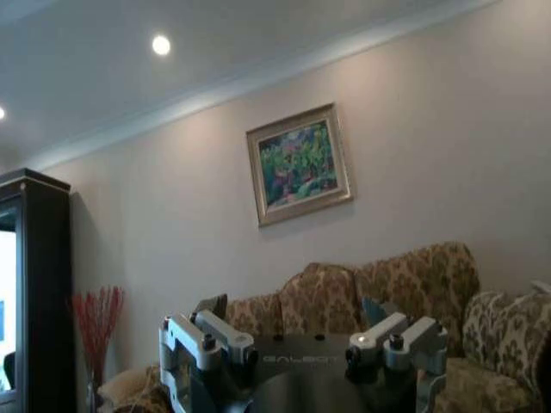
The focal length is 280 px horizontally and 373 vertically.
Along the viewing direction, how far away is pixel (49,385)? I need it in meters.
2.2
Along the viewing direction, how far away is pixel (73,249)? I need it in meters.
2.6
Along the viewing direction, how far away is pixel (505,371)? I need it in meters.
1.2
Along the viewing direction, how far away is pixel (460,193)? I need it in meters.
2.1
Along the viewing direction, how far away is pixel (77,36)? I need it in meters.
1.9
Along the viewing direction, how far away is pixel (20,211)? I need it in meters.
2.2
